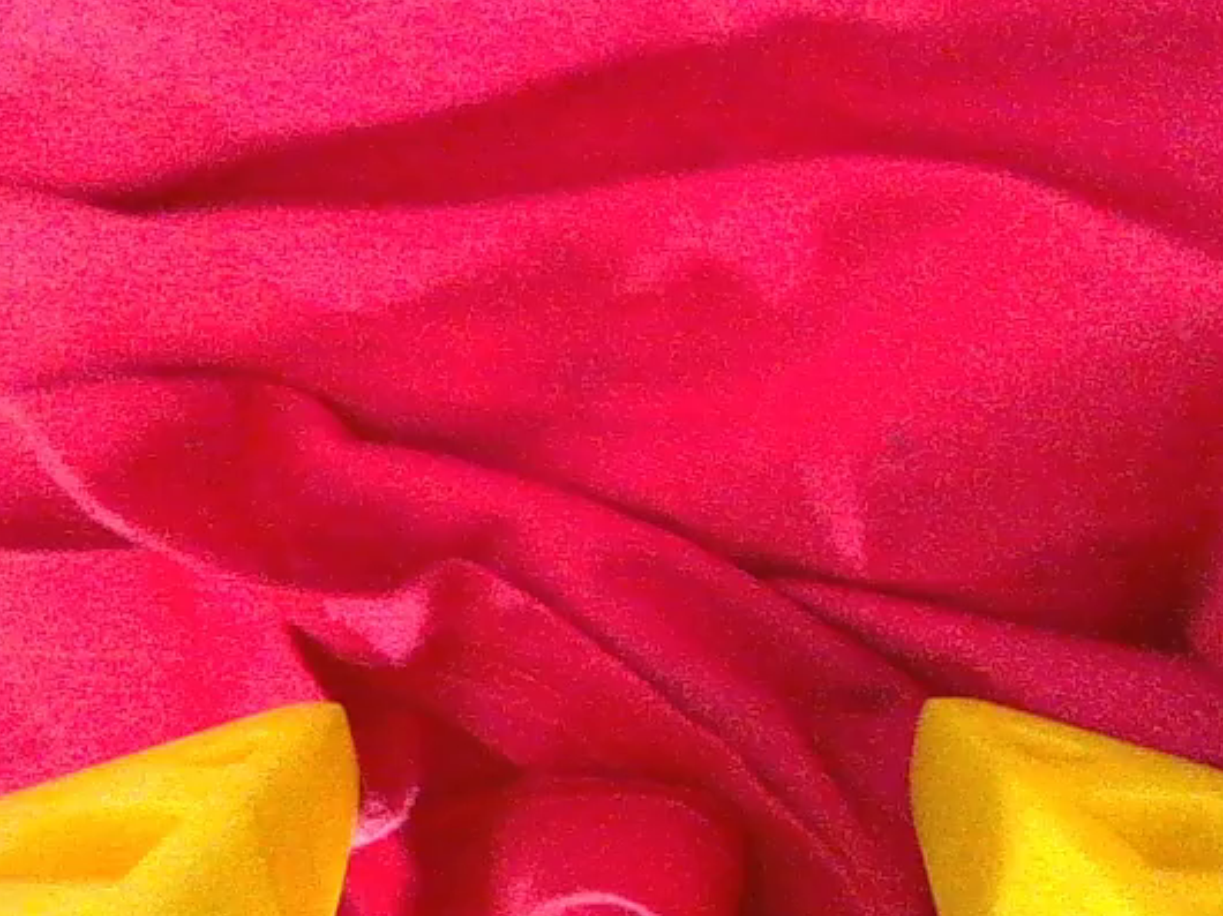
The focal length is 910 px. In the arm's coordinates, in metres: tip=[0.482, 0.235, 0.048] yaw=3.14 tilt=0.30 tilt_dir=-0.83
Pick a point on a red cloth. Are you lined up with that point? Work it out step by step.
Red cloth: pixel (631, 324)
Where the gripper would land: (643, 712)
Error right in the picture ≈ -0.002 m
Error up in the picture ≈ 0.042 m
Picture right, in the arm's axes = (cos(yaw), sin(yaw)) = (cos(3.14), sin(3.14)) = (-1.000, 0.002)
Picture up, in the arm's axes = (-sin(yaw), cos(yaw)) = (-0.002, -1.000)
Move = error right × picture right + error up × picture up = -0.002 × (-1.000, 0.002) + 0.042 × (-0.002, -1.000) = (0.002, -0.042) m
New position = tip + move = (0.482, 0.235) + (0.002, -0.042) = (0.484, 0.193) m
Length of the move = √(0.002² + (-0.042)²) = 0.042 m
Lined up (within 0.02 m)? 0.042 ≥ 0.02, so no
